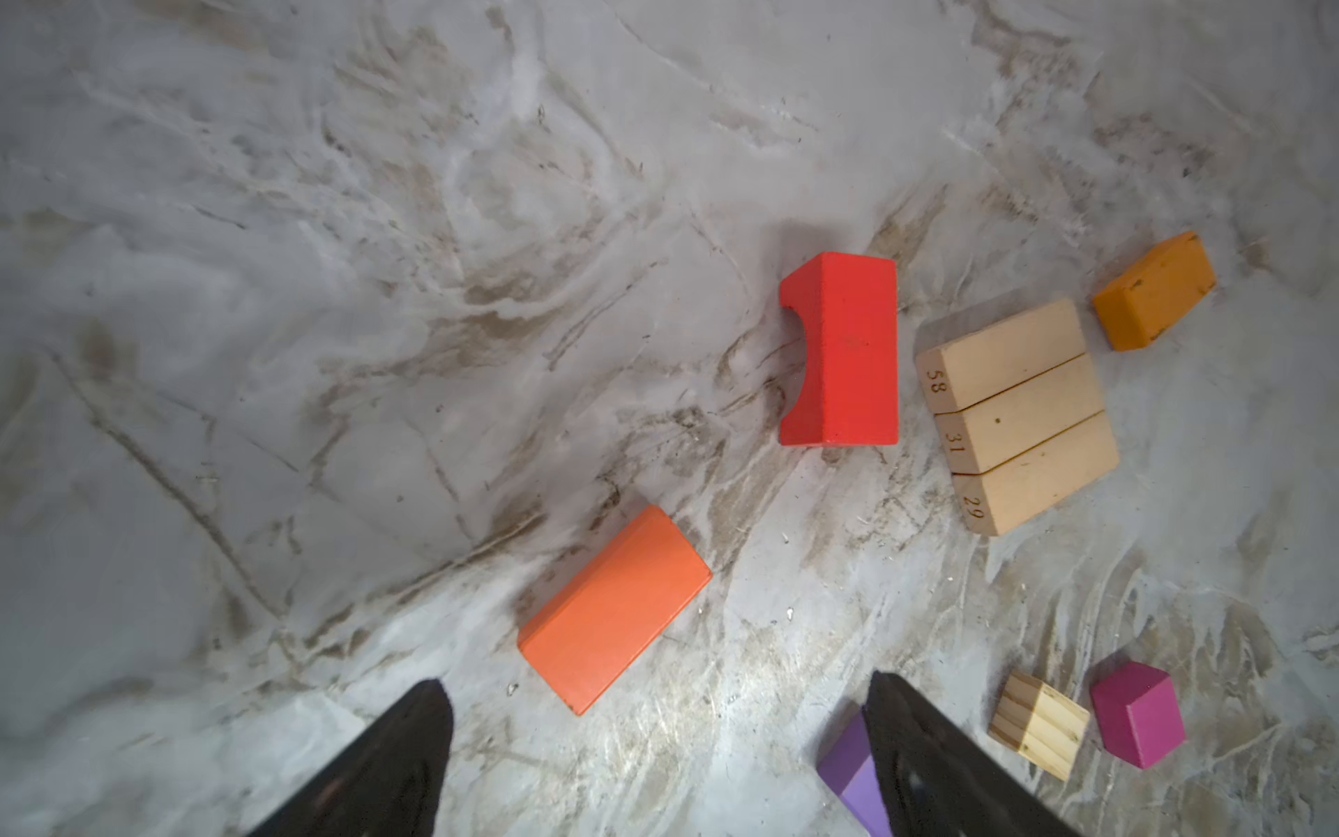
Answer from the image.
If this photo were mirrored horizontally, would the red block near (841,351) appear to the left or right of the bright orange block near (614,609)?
Left

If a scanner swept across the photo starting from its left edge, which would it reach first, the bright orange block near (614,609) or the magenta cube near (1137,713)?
The bright orange block

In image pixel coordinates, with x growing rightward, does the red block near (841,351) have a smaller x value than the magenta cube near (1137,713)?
Yes

